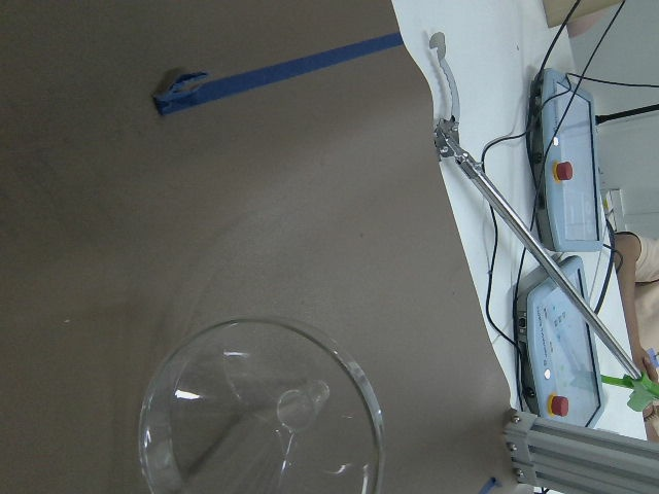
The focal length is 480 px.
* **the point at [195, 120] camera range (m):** 0.256
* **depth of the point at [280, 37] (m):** 0.298
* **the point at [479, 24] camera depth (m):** 0.676
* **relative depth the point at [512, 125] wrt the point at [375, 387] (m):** 0.387
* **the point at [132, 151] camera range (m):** 0.233
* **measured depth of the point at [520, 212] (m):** 0.732
